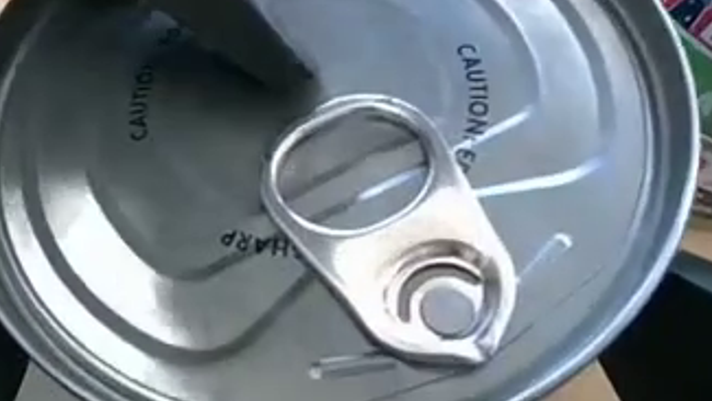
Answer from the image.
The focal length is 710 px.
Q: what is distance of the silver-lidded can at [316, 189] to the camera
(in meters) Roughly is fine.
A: 0.09
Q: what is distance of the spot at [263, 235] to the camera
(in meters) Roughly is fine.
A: 0.09
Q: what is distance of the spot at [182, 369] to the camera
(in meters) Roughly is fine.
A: 0.08
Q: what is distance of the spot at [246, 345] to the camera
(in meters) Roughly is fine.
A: 0.08
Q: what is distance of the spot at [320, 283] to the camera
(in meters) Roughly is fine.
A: 0.09
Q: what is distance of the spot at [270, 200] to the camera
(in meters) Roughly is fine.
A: 0.09
